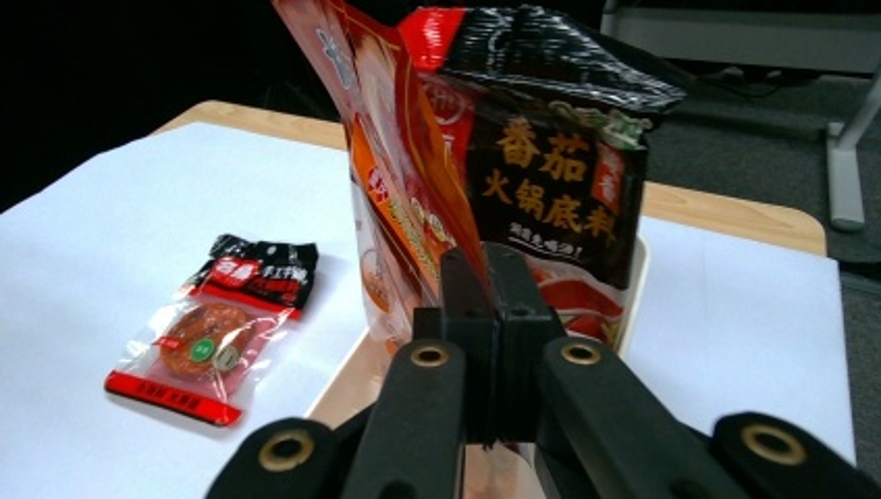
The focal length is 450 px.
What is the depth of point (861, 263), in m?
1.12
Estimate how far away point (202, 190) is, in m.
0.49
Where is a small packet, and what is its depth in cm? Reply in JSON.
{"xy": [188, 369], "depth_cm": 31.3}
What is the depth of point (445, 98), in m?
0.21
